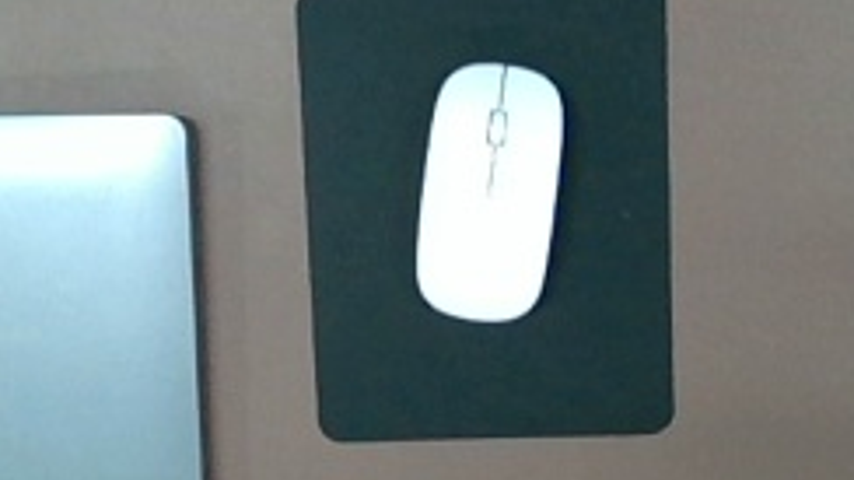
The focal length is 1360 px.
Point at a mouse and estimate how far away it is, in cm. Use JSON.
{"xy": [502, 120], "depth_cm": 59.0}
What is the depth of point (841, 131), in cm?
60.9
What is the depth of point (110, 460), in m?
0.63
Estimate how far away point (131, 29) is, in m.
0.61
